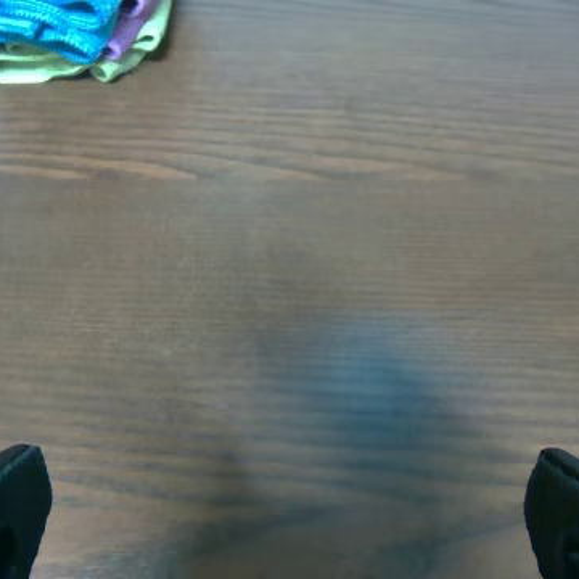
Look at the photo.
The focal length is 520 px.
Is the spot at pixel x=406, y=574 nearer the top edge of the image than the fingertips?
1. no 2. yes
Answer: 1.
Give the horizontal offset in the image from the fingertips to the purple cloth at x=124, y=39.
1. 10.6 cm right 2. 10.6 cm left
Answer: 2.
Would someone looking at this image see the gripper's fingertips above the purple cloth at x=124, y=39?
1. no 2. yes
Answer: 1.
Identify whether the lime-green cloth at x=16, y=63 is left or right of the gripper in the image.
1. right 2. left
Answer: 2.
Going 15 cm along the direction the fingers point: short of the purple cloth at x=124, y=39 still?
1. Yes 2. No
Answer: 1.
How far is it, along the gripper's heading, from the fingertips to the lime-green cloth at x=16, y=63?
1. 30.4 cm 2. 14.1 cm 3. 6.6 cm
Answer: 1.
